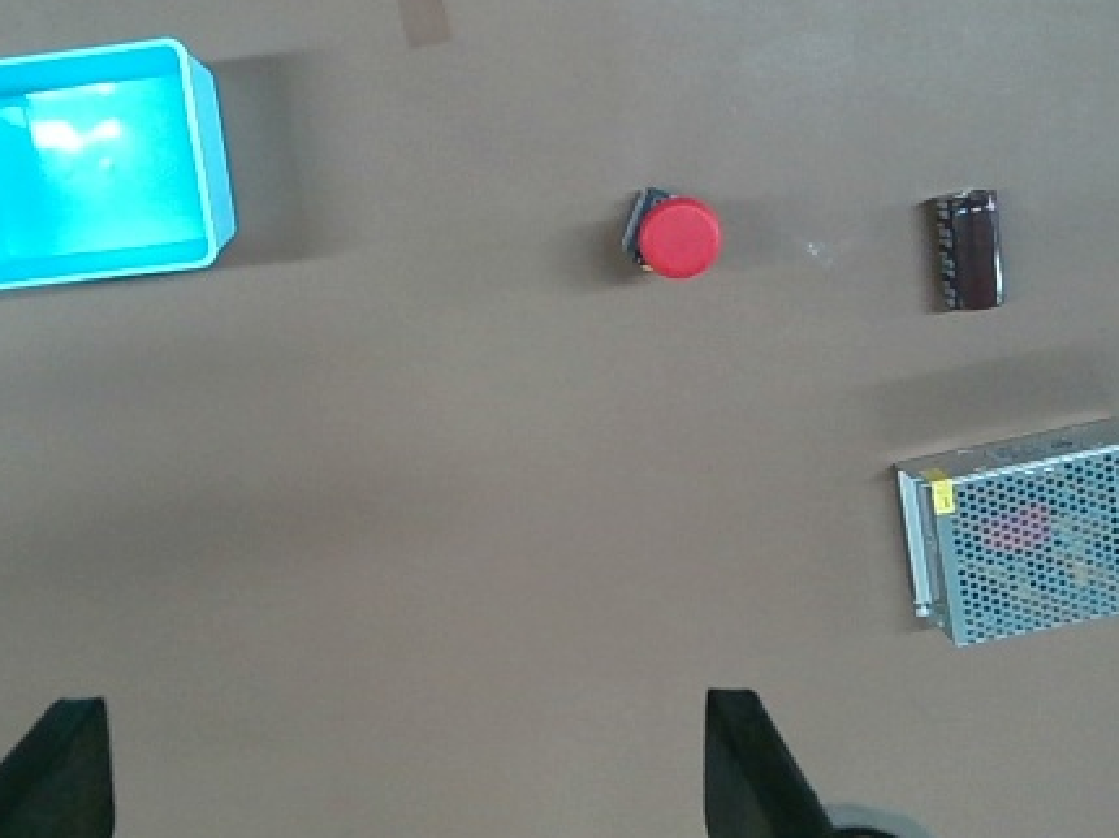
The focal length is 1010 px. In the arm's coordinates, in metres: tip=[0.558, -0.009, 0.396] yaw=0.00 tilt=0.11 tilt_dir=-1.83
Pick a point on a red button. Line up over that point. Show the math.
Red button: pixel (680, 240)
Going straight down, the gripper lands at: (478, 307)
Gap right in the image ≈ 0.099 m
Gap up in the image ≈ 0.043 m
Image right, in the arm's axes = (cos(yaw), sin(yaw)) = (cos(0.00), sin(0.00)) = (1.000, 0.000)
Image up, in the arm's axes = (-sin(yaw), cos(yaw)) = (0.000, 1.000)
Move = gap right · image right + gap up · image up = 0.099 · (1.000, 0.000) + 0.043 · (0.000, 1.000) = (0.099, 0.043) m
New position = tip + move = (0.558, -0.009) + (0.099, 0.043) = (0.657, 0.034) m
Length of the move = √(0.099² + 0.043²) = 0.108 m
Lined up before the move (within 0.02 m)? 0.108 ≥ 0.02, so no
